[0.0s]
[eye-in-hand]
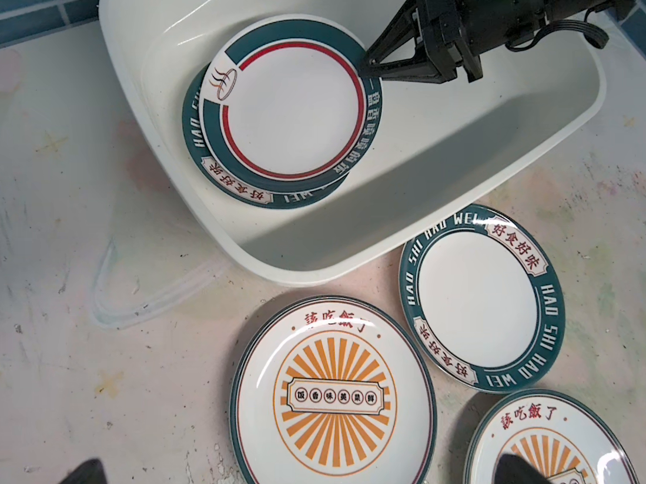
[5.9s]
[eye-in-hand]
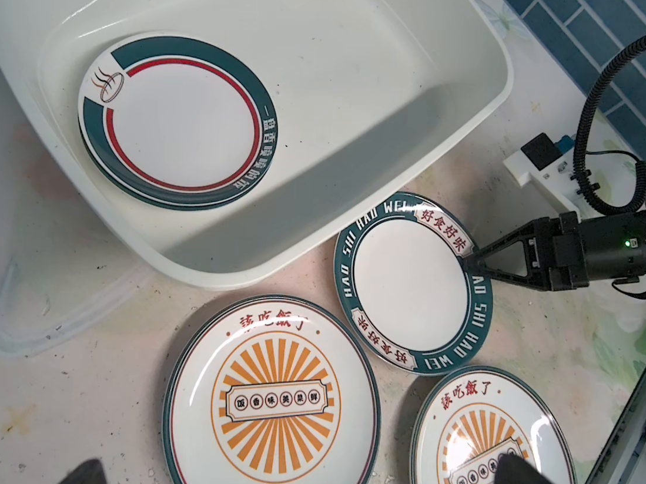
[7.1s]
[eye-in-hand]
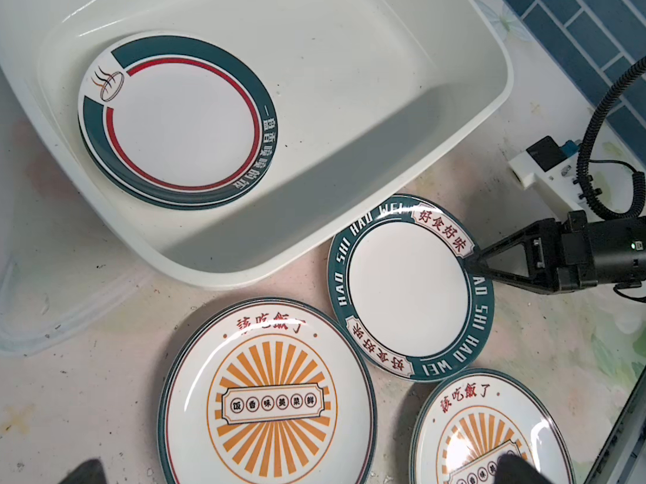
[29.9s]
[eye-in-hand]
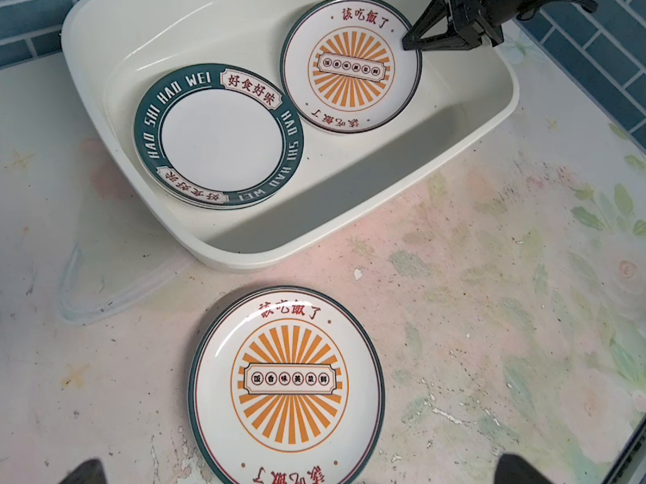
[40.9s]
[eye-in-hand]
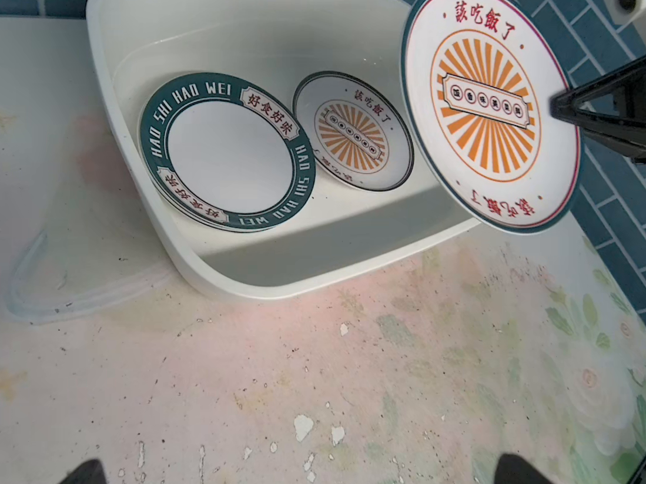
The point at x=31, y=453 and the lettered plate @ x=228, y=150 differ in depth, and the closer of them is the point at x=31, y=453.
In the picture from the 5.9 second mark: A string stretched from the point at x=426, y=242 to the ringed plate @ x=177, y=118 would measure 28.3 centimeters.
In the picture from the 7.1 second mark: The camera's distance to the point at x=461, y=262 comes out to 44.3 centimeters.
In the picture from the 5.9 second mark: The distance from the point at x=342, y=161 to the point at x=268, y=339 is 19.7 centimeters.
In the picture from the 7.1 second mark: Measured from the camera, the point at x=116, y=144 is 32.9 centimeters away.
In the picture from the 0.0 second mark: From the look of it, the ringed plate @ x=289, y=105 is 40.2 centimeters from the camera.
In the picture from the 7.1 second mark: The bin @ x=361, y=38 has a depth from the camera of 50.2 centimeters.
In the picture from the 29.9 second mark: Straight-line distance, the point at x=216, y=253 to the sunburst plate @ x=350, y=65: 33.1 centimeters.
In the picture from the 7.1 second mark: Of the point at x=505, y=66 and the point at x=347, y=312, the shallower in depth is the point at x=347, y=312.
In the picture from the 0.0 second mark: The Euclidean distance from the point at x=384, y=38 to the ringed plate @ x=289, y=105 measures 11.0 centimeters.
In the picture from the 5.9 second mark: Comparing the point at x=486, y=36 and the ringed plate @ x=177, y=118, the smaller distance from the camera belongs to the ringed plate @ x=177, y=118.
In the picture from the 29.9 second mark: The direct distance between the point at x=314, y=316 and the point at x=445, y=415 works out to 15.8 centimeters.
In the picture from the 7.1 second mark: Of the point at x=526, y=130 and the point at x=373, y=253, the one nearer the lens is the point at x=373, y=253.
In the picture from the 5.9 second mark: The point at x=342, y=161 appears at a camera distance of 43.2 centimeters.
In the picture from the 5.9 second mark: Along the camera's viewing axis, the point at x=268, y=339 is 34.4 centimeters out.
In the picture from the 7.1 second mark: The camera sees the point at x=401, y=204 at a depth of 43.0 centimeters.
